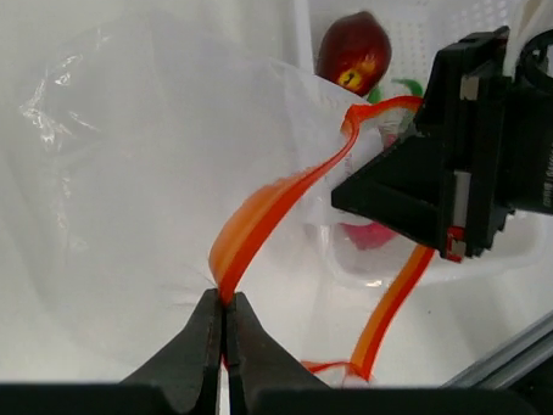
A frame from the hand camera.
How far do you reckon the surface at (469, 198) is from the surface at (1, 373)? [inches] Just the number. 16.4
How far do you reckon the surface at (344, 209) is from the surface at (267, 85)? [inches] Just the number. 10.7
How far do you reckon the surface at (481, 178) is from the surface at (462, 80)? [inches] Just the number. 1.7
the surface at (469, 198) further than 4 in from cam Yes.
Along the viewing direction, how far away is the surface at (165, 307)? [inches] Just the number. 18.4
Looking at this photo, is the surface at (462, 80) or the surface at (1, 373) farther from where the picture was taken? surface at (1, 373)
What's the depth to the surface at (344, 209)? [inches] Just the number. 11.9
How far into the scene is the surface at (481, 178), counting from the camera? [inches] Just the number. 8.5
